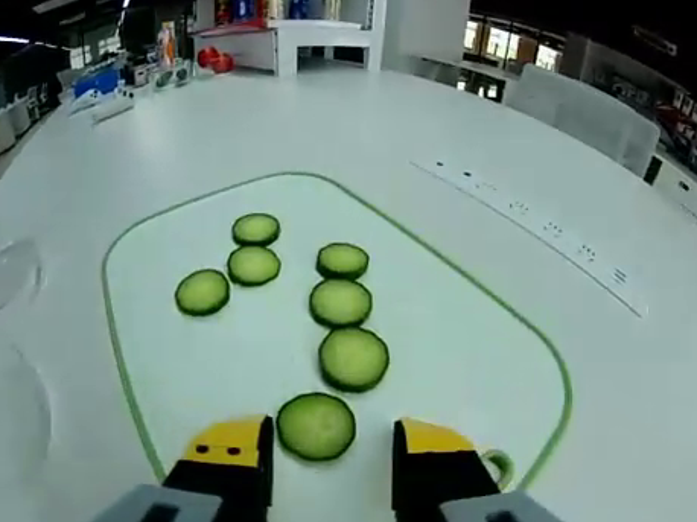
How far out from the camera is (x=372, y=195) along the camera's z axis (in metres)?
0.27

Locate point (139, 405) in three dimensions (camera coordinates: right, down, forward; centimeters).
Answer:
(-9.6, 6.7, 11.4)

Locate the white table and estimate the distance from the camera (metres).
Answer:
(133, 160), 0.321 metres

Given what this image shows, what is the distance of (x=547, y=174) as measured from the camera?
0.38m

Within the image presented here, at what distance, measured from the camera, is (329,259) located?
192mm

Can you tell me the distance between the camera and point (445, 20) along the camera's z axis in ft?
7.21

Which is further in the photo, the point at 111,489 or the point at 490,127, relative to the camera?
the point at 490,127

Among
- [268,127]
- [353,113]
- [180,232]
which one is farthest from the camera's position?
[353,113]

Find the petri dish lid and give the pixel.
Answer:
[2,277]

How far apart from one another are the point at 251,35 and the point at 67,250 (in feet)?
2.77

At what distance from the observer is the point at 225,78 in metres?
0.75

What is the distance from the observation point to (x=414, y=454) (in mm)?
88

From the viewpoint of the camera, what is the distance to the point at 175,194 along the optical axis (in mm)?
261

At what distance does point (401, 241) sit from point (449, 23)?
309.7cm

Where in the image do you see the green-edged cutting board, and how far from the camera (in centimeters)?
(466, 324), 17.0 centimeters

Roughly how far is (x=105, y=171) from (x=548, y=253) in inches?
19.13

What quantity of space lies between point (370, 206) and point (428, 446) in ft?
0.63

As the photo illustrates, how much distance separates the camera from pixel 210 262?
18.9 centimetres

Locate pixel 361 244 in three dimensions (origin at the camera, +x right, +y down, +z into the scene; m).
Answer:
(0.009, -0.011, 0.214)

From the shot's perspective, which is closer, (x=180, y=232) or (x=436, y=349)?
(x=436, y=349)
